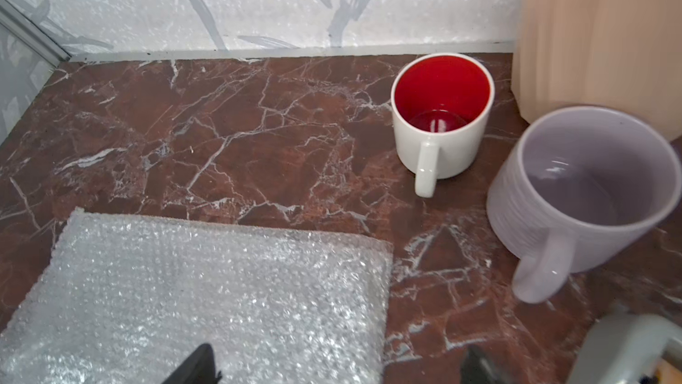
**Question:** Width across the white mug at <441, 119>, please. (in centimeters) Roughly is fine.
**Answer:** Something like 7 centimeters.

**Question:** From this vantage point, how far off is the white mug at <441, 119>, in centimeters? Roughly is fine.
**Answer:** 33 centimeters, roughly.

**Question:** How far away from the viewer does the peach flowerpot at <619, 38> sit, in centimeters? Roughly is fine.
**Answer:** Roughly 18 centimeters.

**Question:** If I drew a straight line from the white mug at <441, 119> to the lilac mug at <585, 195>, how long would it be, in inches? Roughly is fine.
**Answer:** They're about 6 inches apart.

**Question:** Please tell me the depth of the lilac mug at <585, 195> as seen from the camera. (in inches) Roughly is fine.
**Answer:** That's 11 inches.

